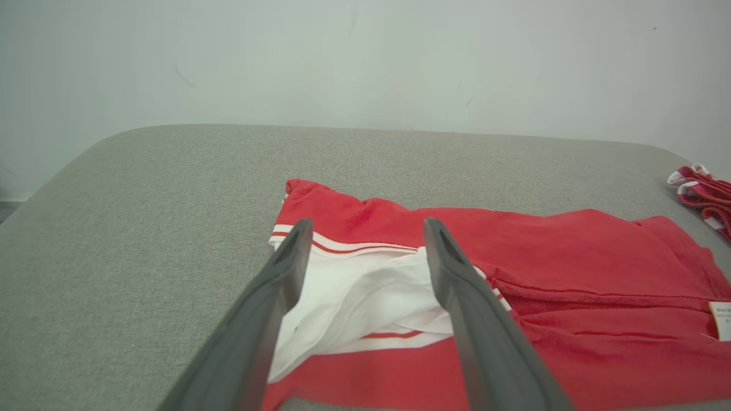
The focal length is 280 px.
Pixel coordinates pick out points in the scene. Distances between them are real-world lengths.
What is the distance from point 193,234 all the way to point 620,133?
95.8cm

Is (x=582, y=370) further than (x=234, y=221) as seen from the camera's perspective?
No

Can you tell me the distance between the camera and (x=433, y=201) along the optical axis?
0.926 feet

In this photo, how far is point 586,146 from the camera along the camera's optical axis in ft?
1.526

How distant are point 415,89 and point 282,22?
276 mm

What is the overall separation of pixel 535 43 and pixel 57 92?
3.025ft

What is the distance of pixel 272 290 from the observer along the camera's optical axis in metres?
0.075

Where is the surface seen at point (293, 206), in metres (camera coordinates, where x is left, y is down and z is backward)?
(0.053, 0.007, -0.212)

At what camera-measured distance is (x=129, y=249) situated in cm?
21.8

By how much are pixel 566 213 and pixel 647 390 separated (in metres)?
0.147

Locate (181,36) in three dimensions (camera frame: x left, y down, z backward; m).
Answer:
(0.312, -0.278, -0.465)

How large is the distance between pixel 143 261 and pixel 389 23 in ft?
1.662

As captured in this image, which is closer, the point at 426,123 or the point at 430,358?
the point at 430,358

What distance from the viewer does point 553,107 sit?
0.628 meters

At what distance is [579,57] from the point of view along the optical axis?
1.852 feet

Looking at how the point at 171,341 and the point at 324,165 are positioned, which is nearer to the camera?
the point at 171,341

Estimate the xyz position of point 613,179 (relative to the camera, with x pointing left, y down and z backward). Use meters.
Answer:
(-0.338, -0.024, -0.363)

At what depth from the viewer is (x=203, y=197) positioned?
26.6cm

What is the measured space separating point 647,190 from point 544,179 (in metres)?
0.156

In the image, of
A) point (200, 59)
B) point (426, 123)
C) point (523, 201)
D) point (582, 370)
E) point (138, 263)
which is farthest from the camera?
point (426, 123)

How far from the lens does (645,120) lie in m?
0.680

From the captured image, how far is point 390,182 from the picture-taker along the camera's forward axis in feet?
0.993

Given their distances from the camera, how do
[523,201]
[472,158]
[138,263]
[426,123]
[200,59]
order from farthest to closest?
[426,123], [200,59], [472,158], [523,201], [138,263]
